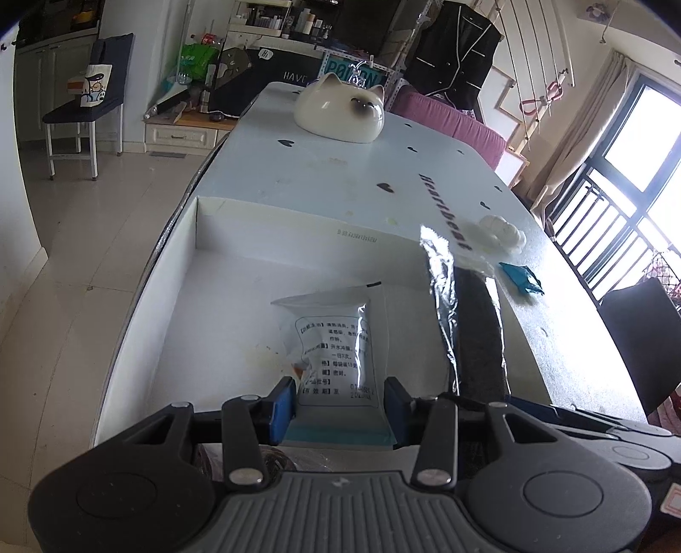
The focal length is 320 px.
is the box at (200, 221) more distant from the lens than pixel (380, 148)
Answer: No.
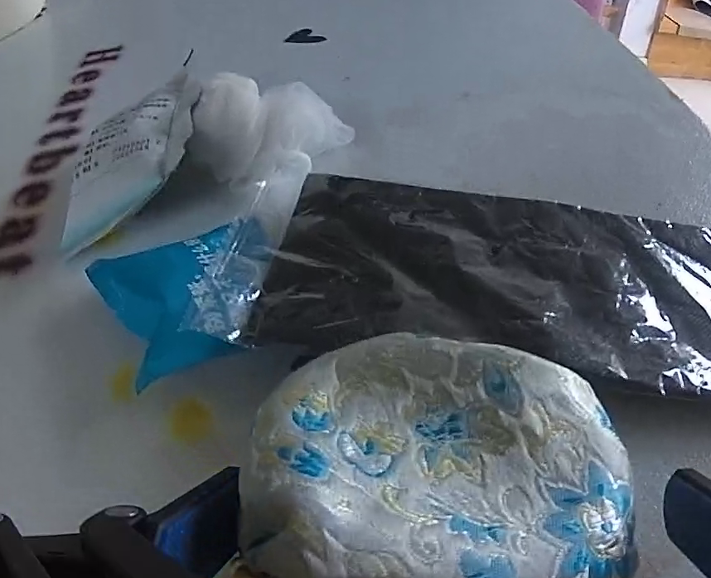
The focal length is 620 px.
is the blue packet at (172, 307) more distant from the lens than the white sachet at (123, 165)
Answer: No.
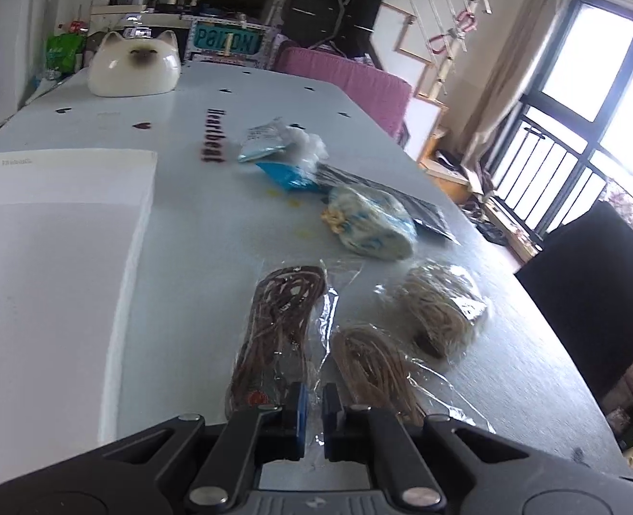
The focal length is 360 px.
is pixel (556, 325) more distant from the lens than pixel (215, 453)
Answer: Yes.
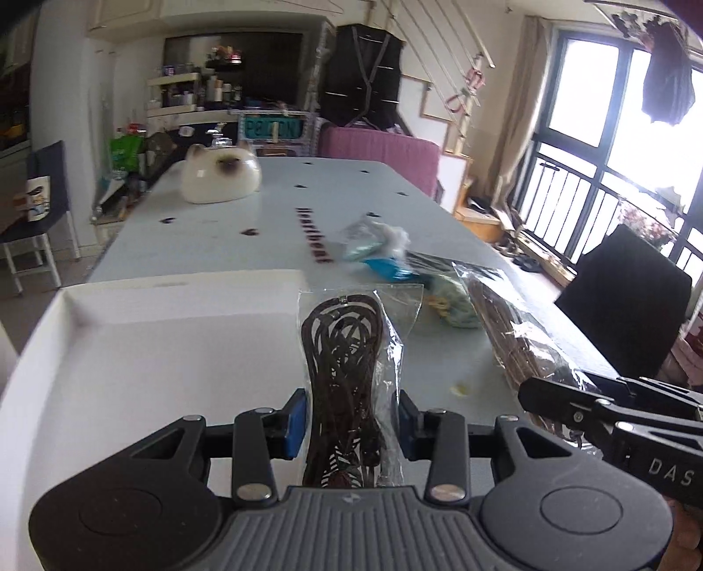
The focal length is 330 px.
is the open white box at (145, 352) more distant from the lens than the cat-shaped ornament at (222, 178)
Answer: No.
